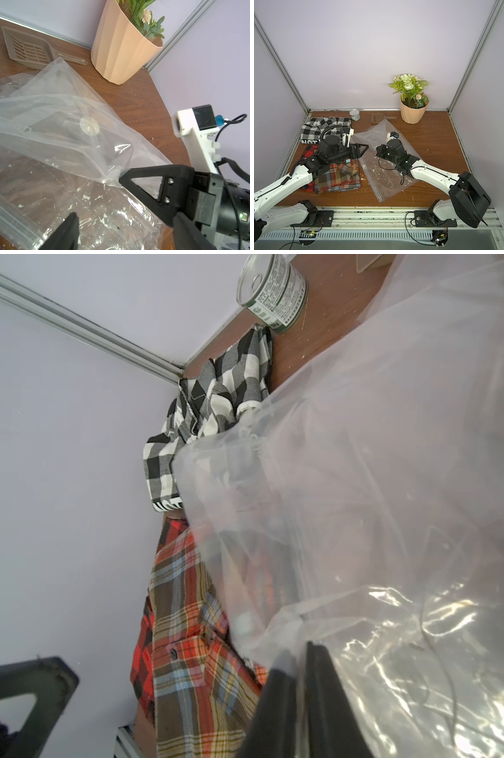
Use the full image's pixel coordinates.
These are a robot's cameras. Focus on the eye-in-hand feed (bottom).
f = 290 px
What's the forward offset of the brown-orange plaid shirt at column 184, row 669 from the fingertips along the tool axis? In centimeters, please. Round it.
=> 20
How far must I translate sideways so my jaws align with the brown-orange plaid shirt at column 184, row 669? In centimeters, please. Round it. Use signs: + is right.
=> -14
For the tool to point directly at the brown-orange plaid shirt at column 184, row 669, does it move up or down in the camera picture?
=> down
